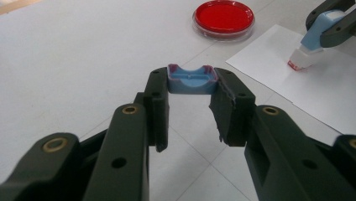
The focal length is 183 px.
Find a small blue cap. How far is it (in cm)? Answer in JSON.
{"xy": [191, 79], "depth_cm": 8.5}
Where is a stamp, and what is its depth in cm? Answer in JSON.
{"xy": [313, 40], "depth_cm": 16.5}
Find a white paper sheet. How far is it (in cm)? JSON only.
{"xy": [311, 93], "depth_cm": 17.5}
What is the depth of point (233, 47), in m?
0.219
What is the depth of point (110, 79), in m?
0.197
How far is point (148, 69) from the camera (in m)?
0.204
